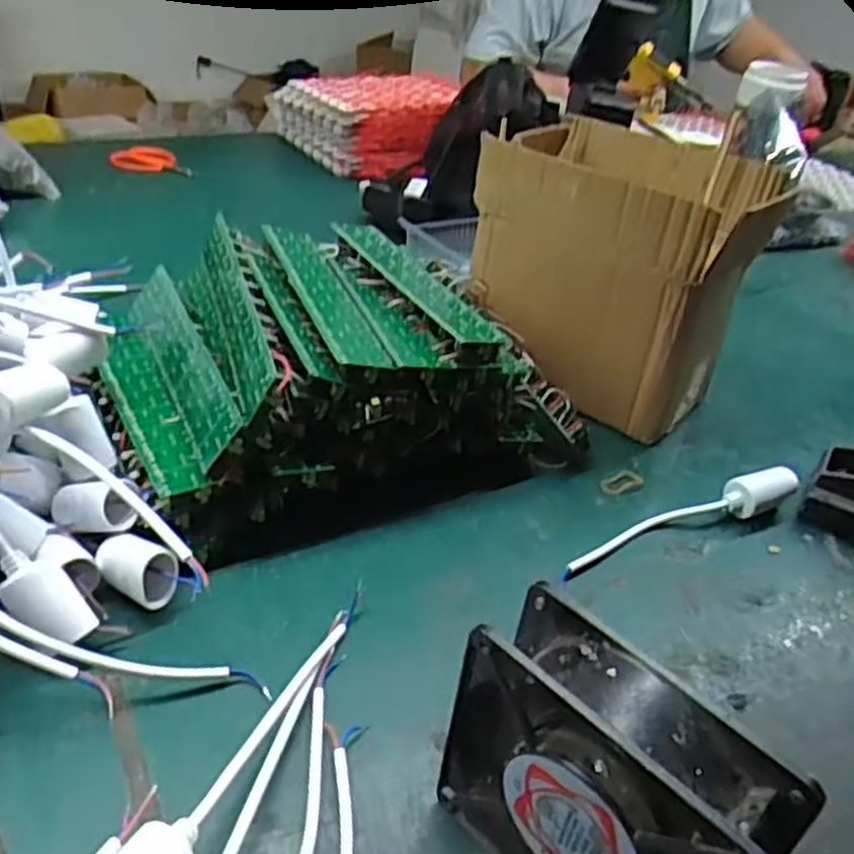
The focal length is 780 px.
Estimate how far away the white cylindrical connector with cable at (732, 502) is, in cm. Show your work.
Edge pixels: (564, 568), (798, 489)
Physical span ≈ 16.0 cm
Span in pixels = √((798 − 564)² + (568 − 489)²) = 247 px
Distance = focal length × physical span ÷ span in pixels = 780 × 16.0 ÷ 247 = 50.5 cm
